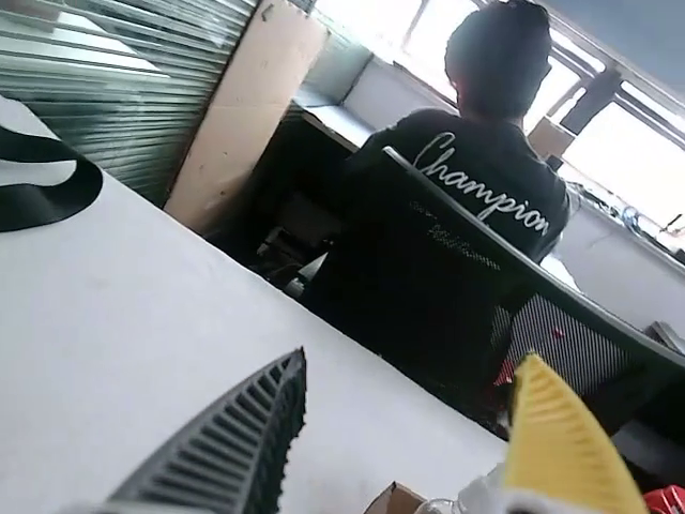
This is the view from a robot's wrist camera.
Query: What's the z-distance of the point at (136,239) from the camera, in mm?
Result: About 484 millimeters.
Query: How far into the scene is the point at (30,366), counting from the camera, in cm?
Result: About 31.4 centimeters.
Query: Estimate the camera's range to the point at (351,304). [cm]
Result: About 72.4 centimeters.
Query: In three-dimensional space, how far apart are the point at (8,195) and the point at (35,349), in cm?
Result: About 15.9 centimeters.
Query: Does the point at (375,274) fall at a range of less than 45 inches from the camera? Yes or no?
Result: Yes.
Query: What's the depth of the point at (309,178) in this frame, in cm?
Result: About 188.7 centimeters.
